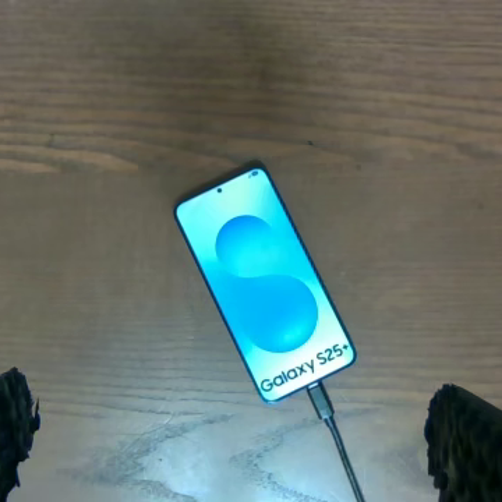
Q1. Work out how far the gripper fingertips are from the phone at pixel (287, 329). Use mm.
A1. 230

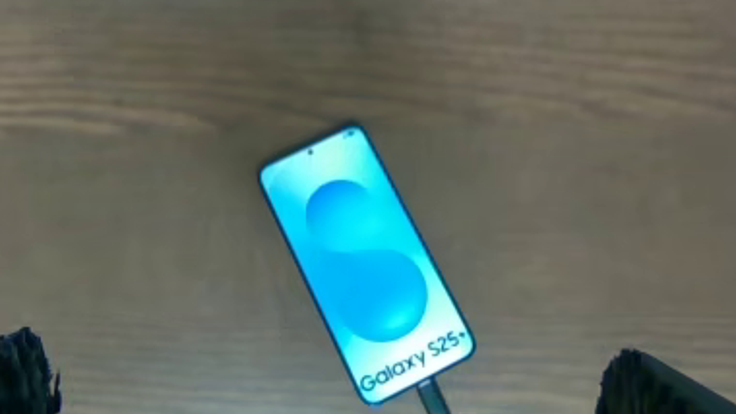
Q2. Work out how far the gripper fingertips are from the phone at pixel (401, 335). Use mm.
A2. 284

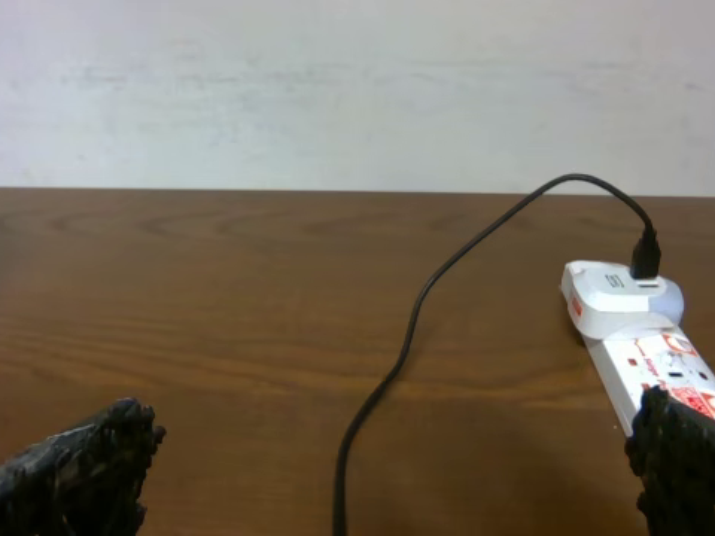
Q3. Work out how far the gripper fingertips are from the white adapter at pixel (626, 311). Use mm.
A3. 277

